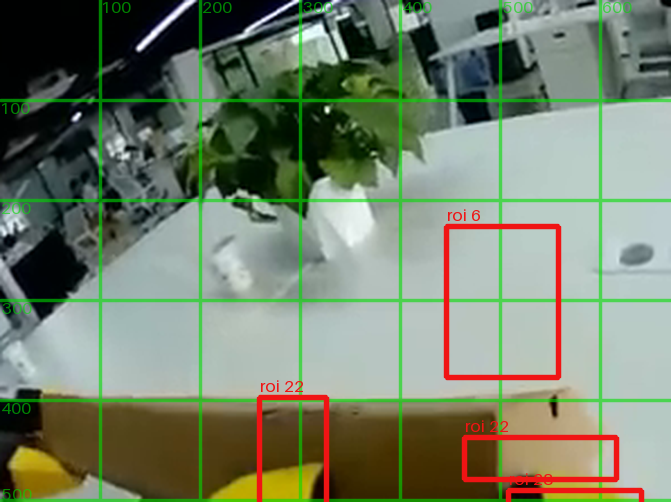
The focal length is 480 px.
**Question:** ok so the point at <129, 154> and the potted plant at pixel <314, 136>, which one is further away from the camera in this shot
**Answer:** point at <129, 154>

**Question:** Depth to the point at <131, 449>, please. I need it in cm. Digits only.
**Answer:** 17.8

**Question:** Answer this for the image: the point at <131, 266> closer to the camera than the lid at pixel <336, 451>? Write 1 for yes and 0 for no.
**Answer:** 0

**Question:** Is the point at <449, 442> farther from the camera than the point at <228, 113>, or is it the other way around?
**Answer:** point at <228, 113>

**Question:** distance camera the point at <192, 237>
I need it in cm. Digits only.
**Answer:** 131.8

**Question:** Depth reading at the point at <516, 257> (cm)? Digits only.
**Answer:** 52.6

